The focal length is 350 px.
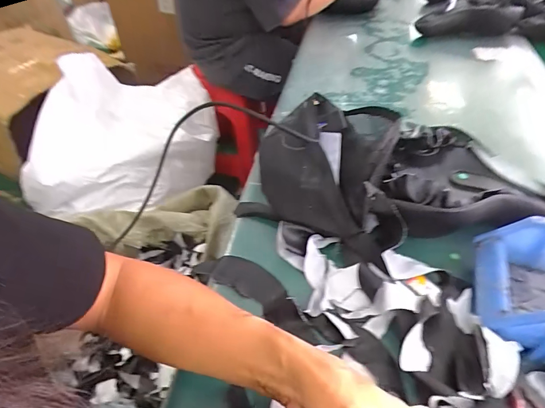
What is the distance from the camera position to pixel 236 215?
1.593 ft

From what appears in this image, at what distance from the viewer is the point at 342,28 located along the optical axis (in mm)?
1023

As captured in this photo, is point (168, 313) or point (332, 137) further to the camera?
point (332, 137)

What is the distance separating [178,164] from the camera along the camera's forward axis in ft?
4.330

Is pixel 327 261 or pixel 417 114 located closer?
pixel 327 261

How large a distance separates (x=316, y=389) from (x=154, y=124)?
132.5 centimetres

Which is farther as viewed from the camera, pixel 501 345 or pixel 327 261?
pixel 327 261

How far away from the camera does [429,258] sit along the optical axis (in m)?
0.430

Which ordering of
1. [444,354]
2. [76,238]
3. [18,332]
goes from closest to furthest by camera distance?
[18,332] < [76,238] < [444,354]

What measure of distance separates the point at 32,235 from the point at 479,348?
1.234ft

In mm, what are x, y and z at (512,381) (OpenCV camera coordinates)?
(205, 152, 299)

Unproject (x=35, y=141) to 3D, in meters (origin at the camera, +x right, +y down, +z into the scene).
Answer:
(-0.919, -0.242, 1.356)

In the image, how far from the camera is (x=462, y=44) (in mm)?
902

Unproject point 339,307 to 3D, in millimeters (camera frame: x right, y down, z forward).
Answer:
(73, 113, 381)

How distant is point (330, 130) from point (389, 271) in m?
0.247

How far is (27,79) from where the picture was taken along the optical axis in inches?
52.97

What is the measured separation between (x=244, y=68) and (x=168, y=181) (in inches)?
19.54

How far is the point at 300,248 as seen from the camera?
424 millimetres

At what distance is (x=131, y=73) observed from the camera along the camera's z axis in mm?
1781

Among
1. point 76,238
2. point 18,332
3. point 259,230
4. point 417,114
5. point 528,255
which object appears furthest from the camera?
point 417,114

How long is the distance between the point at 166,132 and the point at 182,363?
3.851 ft

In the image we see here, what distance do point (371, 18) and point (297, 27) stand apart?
0.853 feet

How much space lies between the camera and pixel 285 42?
1292mm
